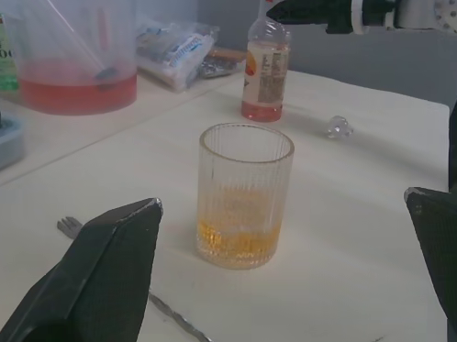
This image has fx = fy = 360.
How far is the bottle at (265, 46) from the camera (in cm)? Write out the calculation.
Physical size ≈ 5.7 cm
Endpoints: (248, 45), (289, 49)
Apparent size = √((289 - 248)² + (49 - 45)²) = 41 px
Distance from the camera = focal length × physical size / apparent size = 360 × 5.7 / 41 = 50.0 cm
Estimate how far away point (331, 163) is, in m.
0.438
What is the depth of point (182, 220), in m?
0.318
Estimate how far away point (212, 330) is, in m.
0.227
